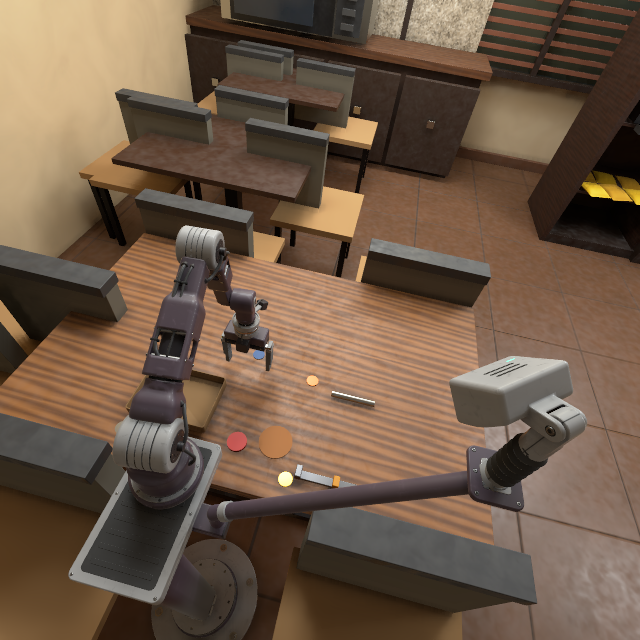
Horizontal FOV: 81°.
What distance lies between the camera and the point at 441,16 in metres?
3.246

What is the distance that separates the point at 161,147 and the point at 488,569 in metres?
2.247

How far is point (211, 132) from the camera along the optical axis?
81.89 inches

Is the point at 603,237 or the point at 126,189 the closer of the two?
the point at 126,189

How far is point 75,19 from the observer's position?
2.145 metres

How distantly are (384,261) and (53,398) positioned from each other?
3.636 feet

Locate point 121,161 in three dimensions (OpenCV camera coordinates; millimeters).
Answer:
(-1001, -800, 1880)

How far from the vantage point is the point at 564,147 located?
310.3cm

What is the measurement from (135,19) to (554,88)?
3630 millimetres

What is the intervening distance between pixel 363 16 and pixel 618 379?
10.499 feet

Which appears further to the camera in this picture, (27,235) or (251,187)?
(27,235)

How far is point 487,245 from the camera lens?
3.030 meters

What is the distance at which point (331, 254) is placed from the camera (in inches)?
107.82

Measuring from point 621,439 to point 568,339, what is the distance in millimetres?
676

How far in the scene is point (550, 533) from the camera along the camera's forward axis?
1.623m

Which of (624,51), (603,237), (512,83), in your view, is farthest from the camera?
(512,83)

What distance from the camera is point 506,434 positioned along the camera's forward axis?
6.290ft

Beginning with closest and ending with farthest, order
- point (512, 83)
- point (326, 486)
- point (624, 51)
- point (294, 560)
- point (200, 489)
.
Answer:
point (200, 489) < point (326, 486) < point (294, 560) < point (624, 51) < point (512, 83)

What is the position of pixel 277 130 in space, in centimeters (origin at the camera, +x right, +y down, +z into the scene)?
(-22.1, -98.6, 193.9)

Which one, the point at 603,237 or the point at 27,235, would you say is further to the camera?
the point at 603,237

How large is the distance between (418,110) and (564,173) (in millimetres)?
1306

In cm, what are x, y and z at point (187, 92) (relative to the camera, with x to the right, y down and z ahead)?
(-123.0, -211.2, 345.8)

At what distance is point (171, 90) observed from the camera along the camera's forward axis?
3.208 metres
